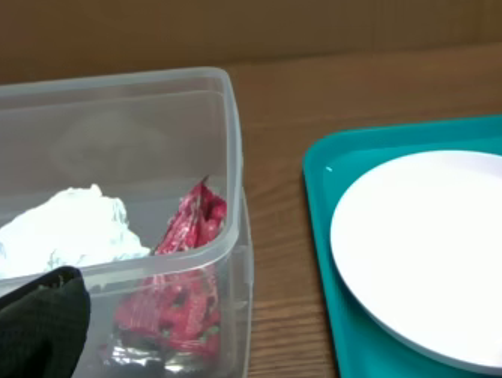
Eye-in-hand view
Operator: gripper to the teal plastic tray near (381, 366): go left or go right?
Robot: right
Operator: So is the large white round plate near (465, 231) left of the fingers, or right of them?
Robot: right
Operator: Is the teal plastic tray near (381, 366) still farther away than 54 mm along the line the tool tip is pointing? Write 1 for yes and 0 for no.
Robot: 1
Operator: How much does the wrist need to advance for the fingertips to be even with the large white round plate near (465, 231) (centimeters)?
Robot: 20.0 cm
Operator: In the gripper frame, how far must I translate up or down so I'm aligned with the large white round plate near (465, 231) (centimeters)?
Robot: down: 14.4 cm
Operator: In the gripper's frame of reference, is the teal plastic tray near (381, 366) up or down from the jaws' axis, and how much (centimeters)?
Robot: down: 15.6 cm
